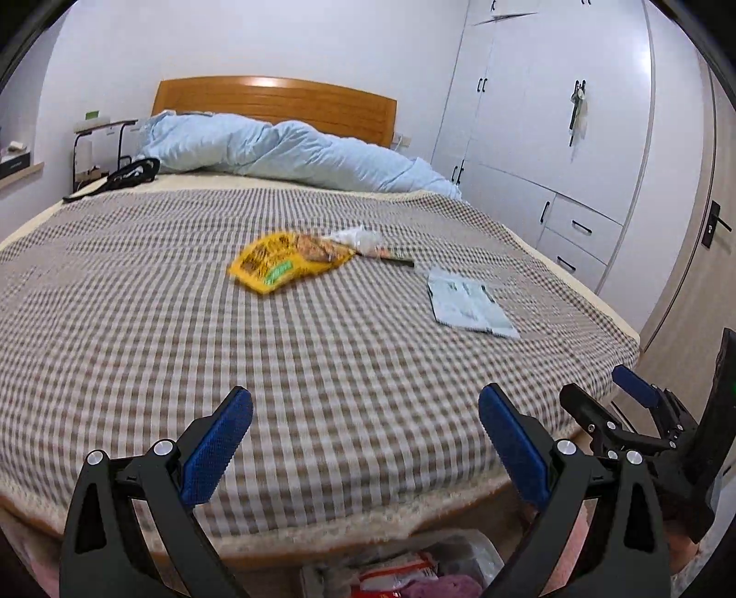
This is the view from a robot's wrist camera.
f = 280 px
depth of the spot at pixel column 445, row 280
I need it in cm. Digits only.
43.2

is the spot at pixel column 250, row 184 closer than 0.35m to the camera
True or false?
false

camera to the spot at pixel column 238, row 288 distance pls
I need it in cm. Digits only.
27.4

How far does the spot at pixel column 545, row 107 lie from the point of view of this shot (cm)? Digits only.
101.4

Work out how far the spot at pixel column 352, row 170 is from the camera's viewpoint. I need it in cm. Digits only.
87.7

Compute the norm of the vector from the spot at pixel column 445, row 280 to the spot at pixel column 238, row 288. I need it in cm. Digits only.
30.4

